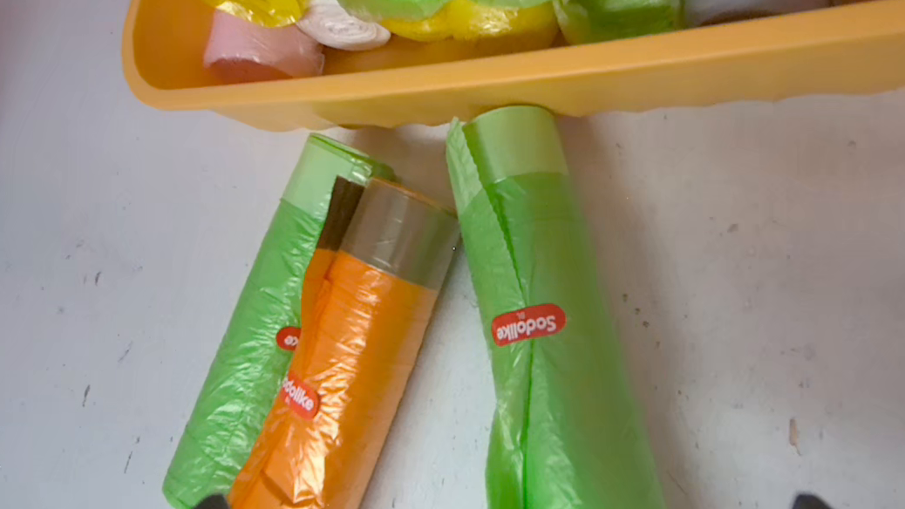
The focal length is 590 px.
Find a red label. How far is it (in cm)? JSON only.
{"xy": [538, 321], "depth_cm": 18.3}
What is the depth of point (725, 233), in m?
0.204
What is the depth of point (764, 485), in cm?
18.0
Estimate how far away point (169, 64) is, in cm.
27.9
